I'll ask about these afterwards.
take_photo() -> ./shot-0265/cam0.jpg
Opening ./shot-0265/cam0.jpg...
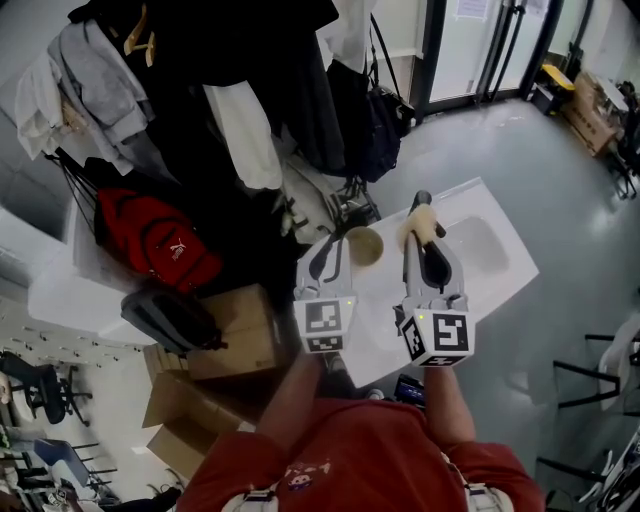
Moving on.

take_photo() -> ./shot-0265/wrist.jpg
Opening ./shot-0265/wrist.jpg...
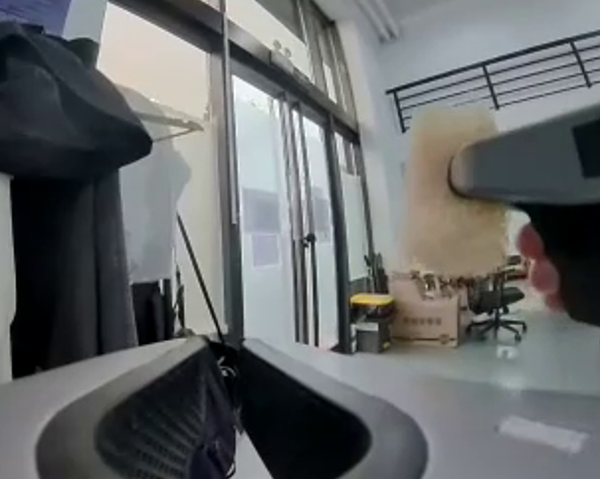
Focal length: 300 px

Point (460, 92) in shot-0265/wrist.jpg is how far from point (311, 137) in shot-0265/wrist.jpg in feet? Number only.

11.0

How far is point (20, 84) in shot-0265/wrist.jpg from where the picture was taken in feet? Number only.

0.8

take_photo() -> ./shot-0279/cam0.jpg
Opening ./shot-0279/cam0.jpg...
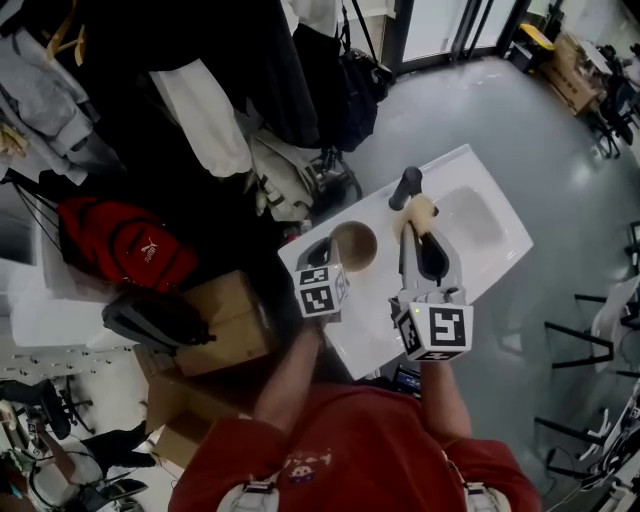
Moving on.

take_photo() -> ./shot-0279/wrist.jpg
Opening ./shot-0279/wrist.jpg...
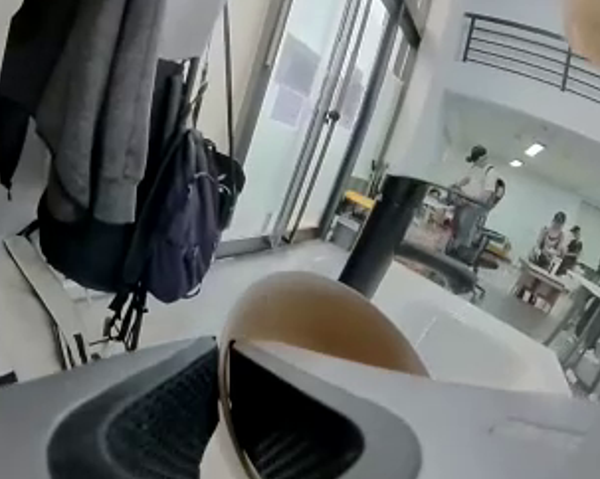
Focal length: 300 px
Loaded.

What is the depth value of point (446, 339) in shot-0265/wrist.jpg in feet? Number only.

11.0

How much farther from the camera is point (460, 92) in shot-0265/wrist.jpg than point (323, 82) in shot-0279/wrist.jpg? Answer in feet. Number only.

8.1

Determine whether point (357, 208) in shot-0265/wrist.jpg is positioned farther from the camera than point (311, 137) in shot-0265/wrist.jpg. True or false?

true

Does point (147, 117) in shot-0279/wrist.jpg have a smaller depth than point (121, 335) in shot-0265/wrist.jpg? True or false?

true

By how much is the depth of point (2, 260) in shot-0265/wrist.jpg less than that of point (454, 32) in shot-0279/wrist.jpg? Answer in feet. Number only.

10.7

